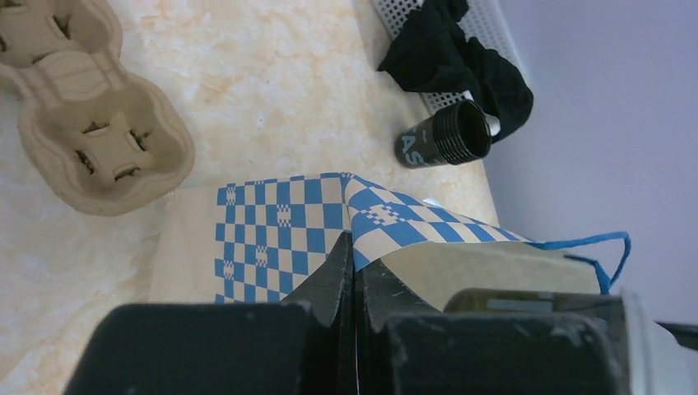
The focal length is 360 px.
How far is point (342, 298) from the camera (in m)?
0.083
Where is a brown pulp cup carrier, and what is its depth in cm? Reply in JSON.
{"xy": [82, 123], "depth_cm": 29.1}
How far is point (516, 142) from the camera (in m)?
0.787
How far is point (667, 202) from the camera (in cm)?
62.1
